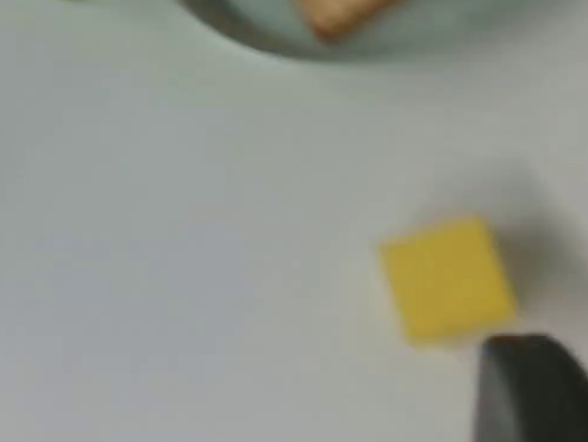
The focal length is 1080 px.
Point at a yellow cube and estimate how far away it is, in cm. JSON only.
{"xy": [452, 294], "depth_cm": 33.7}
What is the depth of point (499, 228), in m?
0.373
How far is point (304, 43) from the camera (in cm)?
40.6
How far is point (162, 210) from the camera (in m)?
0.407
